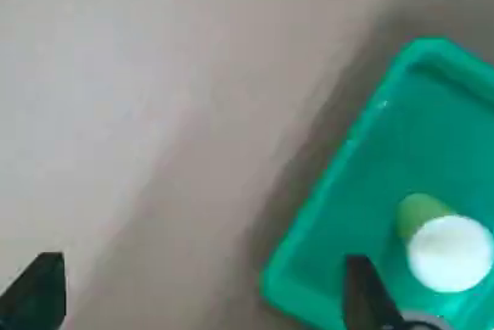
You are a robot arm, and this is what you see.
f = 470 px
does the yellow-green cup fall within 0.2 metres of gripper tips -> no
